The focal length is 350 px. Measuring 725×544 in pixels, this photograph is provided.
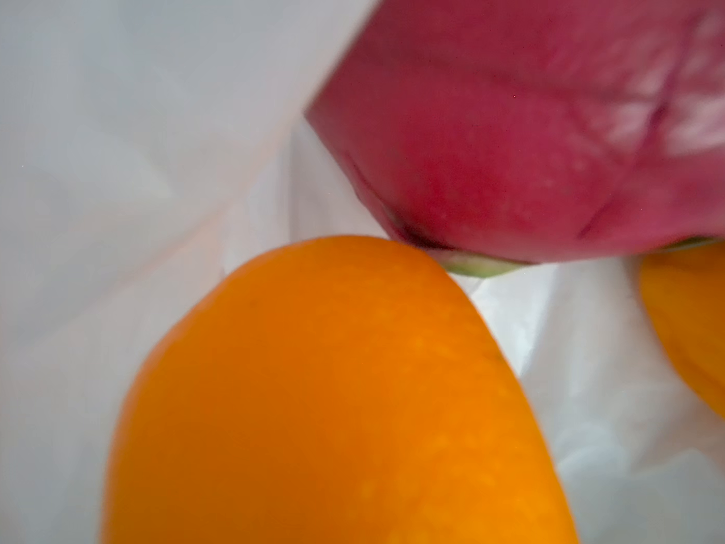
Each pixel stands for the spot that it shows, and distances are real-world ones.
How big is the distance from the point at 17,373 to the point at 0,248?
0.170 ft

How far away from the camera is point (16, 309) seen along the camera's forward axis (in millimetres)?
160

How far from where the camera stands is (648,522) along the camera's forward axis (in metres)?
0.115

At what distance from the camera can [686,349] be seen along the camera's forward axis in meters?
0.096

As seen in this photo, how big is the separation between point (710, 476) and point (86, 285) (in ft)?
0.777

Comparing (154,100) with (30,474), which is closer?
(154,100)

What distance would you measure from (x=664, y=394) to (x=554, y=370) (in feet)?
0.110

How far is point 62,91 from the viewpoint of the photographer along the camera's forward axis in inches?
5.72

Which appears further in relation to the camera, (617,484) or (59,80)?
(59,80)

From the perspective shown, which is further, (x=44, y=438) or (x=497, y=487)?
(x=44, y=438)

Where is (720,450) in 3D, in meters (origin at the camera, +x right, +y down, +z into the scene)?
(0.113, 0.052, 0.108)

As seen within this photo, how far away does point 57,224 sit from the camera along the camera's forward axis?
0.152 metres

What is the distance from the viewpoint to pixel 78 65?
5.62 inches

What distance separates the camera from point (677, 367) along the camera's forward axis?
0.350 feet

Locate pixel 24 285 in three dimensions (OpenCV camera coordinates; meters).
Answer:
(-0.146, 0.005, 0.158)

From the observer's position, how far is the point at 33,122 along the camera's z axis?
5.87 inches

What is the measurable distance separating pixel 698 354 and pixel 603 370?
2.6cm

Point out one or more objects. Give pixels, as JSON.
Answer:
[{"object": "pink-red dragon fruit", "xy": [556, 110]}]
